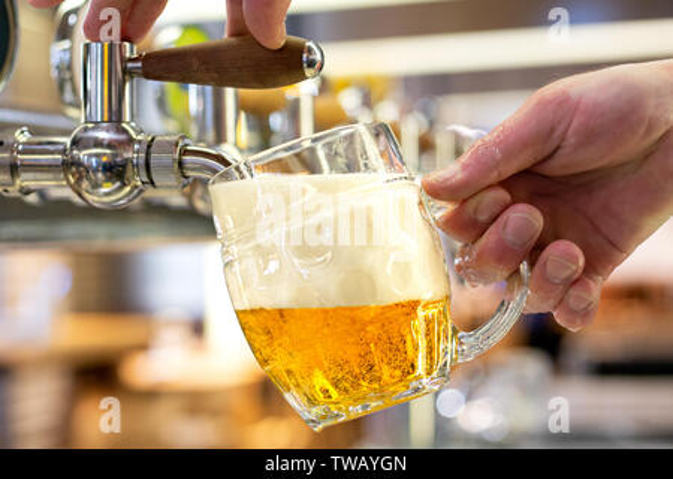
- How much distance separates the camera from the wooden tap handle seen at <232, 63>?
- 22.7 inches.
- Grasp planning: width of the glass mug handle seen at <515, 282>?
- 1.4 inches.
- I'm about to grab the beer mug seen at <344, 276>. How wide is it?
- 4.5 inches.
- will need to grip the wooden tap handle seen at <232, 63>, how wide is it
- 0.8 inches.
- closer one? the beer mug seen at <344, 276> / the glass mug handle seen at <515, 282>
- The beer mug.
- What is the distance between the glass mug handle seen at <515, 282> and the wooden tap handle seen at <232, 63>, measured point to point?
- 6.8 inches.
